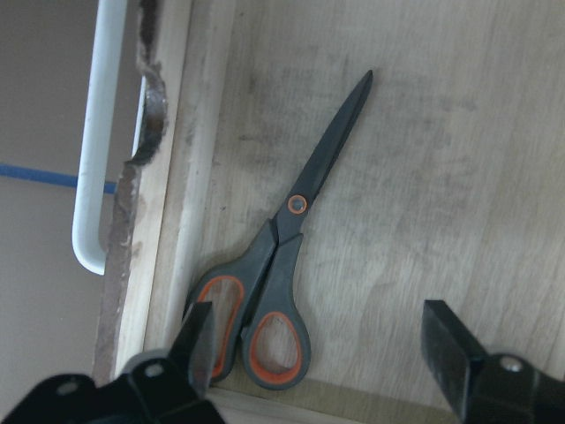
**what is distance of the white bar handle seen at [94, 160] to the camera
Write numbers in words.**
Twenty-one centimetres.

**In this picture, how far from the camera is the spot at [249, 177]? Write numbers in words.**
Twenty-four centimetres.

**Which is the more faraway one, the spot at [42, 241] or the spot at [376, 260]?**
The spot at [42, 241].

**What's the distance from my viewpoint to the spot at [536, 233]? Write numbers in words.**
Twenty-two centimetres.

**I want to know how far the spot at [350, 67] is from the camera. Write numbers in words.**
Twenty-two centimetres.

**distance camera the spot at [319, 208]
Write numbers in words.**
Twenty-three centimetres.

